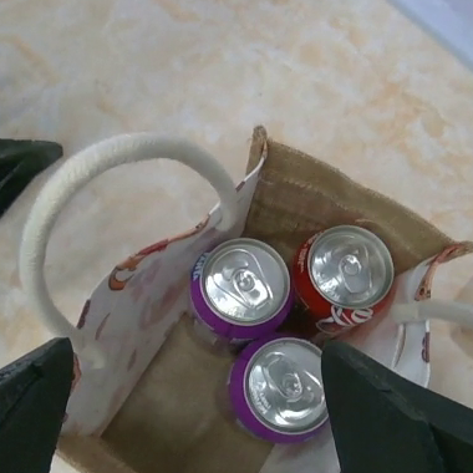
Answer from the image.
Operator: In this image, is the red can @ (344,273) narrower than 1.3 in?
Robot: no
Operator: the purple can @ (242,296) how wide
Reply in plain English.
Robot: About 2.4 in across.
